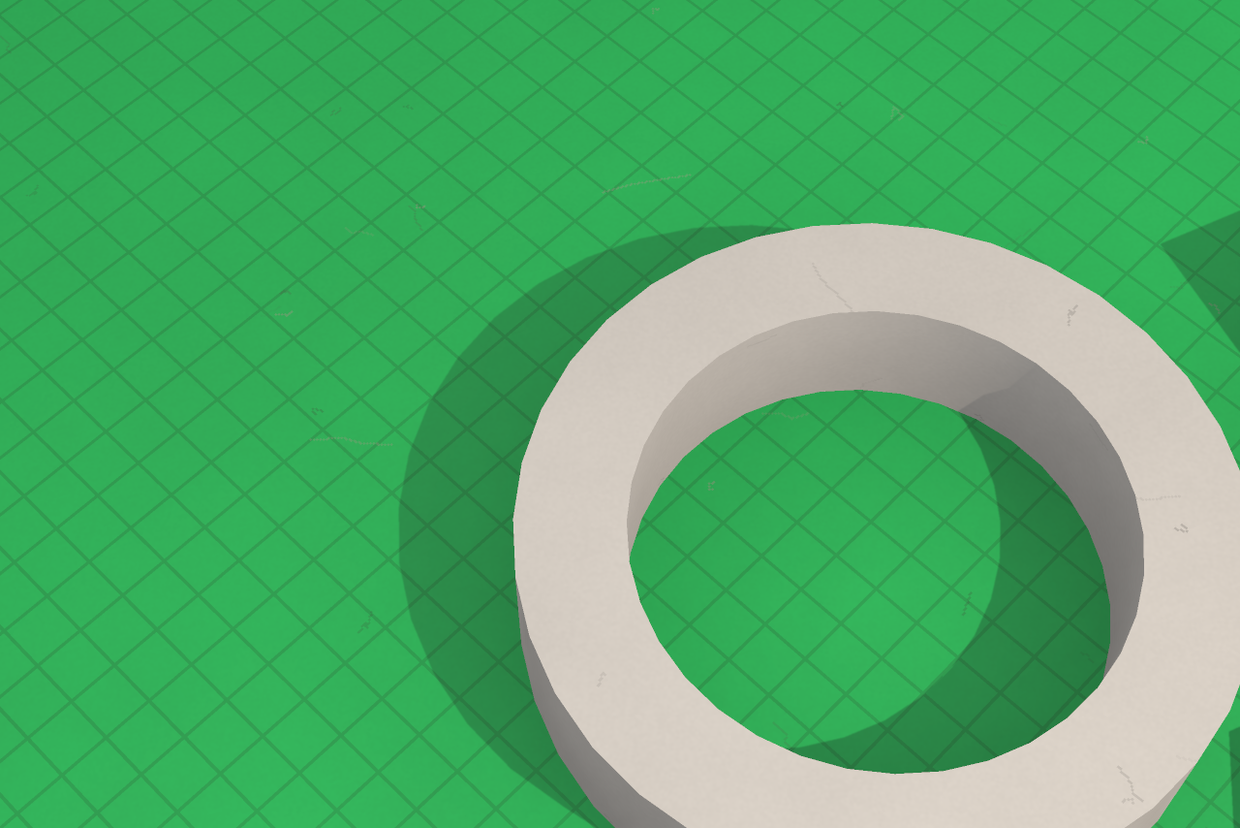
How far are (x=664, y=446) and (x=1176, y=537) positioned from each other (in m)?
0.079

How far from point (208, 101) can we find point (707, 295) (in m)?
0.108

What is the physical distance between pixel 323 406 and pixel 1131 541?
131 mm

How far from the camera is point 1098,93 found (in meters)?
0.381

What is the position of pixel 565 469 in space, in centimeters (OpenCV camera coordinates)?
(-0.8, 0.8, 31.5)

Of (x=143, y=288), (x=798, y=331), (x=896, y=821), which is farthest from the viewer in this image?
(x=143, y=288)

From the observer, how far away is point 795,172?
372mm

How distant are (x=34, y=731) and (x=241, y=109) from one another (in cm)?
12.1

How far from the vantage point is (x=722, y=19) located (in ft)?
1.278

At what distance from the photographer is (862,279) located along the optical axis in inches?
13.07

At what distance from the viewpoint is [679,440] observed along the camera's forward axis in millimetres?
336

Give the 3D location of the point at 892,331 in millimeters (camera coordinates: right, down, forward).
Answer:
(43, -13, 333)

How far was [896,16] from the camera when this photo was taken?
0.390 metres

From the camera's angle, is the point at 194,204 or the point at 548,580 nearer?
the point at 548,580

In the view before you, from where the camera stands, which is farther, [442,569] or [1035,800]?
[442,569]

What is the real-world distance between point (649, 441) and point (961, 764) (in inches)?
2.66

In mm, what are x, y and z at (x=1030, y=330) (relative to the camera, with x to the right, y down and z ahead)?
(64, -13, 327)

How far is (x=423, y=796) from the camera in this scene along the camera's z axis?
0.314 m

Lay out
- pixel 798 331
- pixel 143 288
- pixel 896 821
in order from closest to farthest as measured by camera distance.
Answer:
pixel 896 821 < pixel 798 331 < pixel 143 288

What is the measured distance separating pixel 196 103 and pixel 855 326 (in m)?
0.130

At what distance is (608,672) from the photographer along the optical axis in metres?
0.298

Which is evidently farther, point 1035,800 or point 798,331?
point 798,331

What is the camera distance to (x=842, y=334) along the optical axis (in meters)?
0.334
